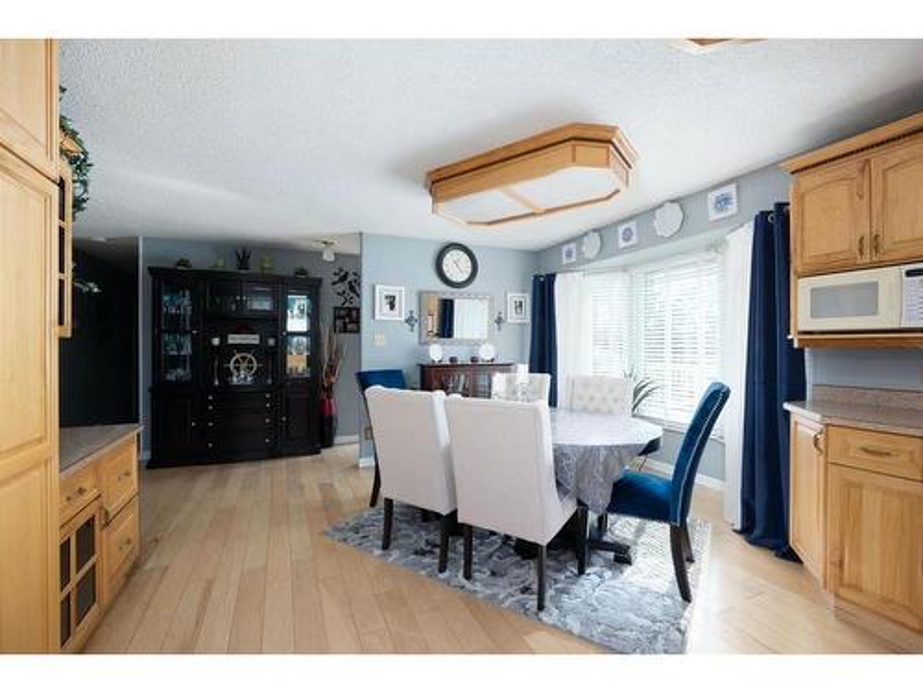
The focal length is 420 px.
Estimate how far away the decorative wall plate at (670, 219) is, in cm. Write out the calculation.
Edges: (668, 201), (668, 238)
True size ≈ 28.3 cm
Size in pixels = 238 - 201 = 37 px
Depth = focal length · true size / size in pixels = 420 · 28.3 / 37 = 321.2 cm
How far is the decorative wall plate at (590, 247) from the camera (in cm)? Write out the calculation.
Edges: (591, 231), (591, 259)
True size ≈ 27.8 cm
Size in pixels = 259 - 231 = 28 px
Depth = focal length · true size / size in pixels = 420 · 27.8 / 28 = 417.0 cm
